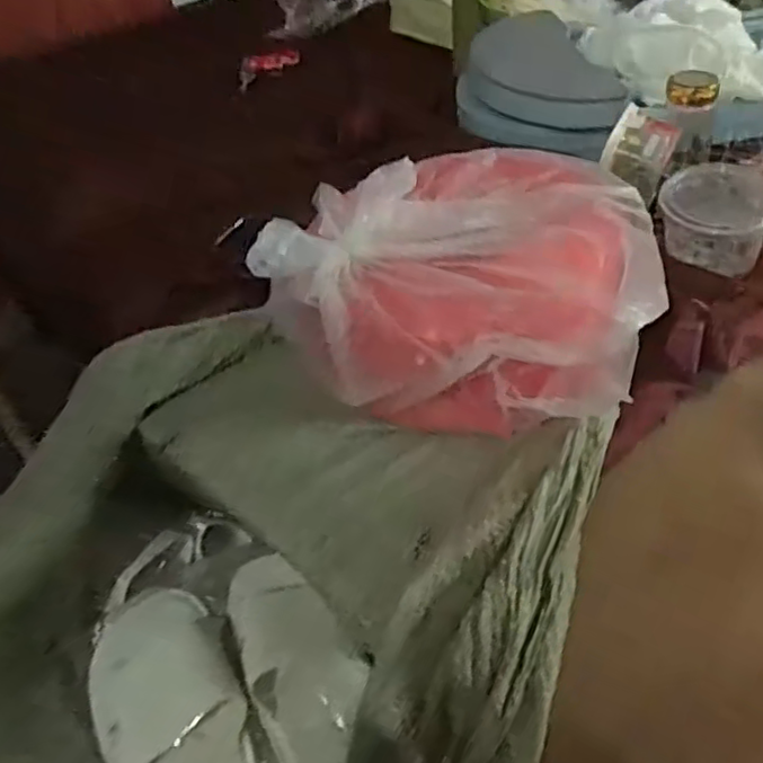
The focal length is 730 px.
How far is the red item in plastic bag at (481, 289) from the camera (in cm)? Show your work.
Endpoints: (252, 273), (665, 273)
Real size: about 36.2 cm
Apparent size = 665 - 252 = 413 px
Depth = focal length * real size / apparent size = 730 * 36.2 / 413 = 64.0 cm
